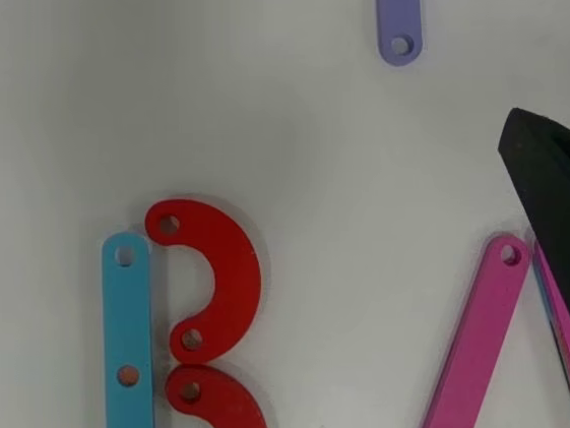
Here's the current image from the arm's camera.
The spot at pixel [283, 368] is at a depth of 29.3 cm.
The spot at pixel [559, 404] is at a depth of 30.6 cm.
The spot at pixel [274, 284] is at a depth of 29.4 cm.
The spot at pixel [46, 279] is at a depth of 28.3 cm.
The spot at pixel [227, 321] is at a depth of 28.5 cm.
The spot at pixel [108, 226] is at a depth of 28.7 cm.
